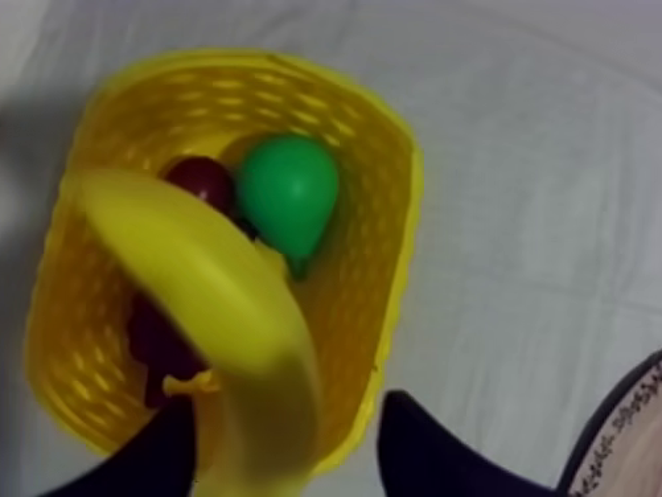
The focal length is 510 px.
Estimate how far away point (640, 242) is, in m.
0.378
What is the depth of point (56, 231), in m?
0.261
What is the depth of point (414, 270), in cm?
37.9
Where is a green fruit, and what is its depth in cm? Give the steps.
Pixel: (287, 180)
Opposite edges: (263, 238), (312, 140)
Size in pixels = sqrt((312 - 263)**2 + (238 - 140)**2) = 110 px
True size ~ 6.8 cm
Depth = focal length * true size / size in pixels = 510 * 6.8 / 110 = 31.5 cm
